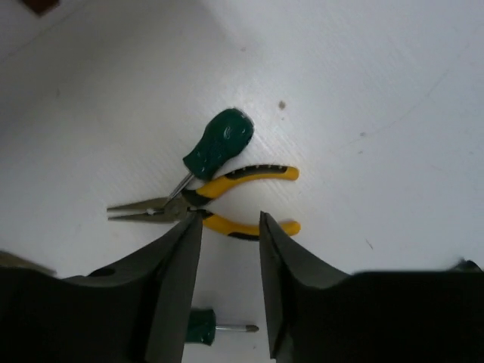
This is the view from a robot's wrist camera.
Measured from the fingertips, the green screwdriver is 9 cm away.
